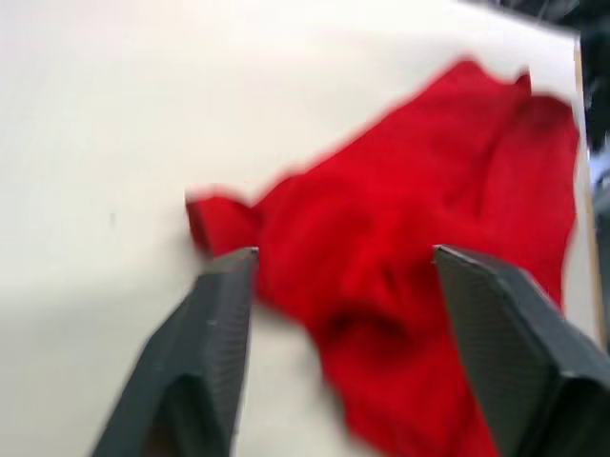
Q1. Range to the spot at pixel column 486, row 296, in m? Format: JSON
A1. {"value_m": 0.071}

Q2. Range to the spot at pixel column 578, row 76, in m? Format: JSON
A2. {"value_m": 0.431}

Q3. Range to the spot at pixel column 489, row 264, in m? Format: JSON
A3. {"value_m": 0.076}

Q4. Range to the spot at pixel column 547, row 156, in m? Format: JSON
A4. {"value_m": 0.308}

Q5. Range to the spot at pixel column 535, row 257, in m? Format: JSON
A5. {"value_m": 0.212}

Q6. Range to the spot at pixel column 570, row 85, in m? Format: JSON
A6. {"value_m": 0.411}

